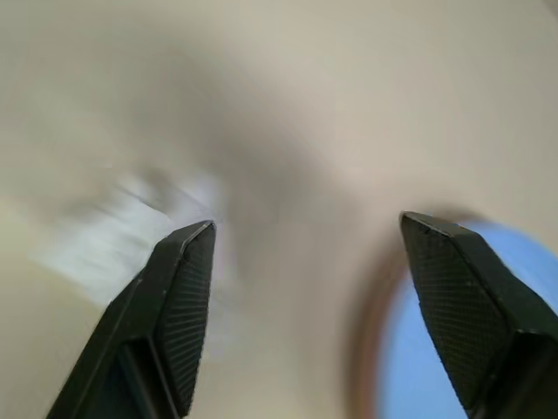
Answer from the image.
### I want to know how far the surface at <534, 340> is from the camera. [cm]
5.7 cm

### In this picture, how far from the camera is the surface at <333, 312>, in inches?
6.8 in

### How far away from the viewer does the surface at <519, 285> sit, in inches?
2.5 in

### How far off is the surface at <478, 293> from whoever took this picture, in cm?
6.5 cm

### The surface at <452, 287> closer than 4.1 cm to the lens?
no

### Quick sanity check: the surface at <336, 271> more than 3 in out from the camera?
yes

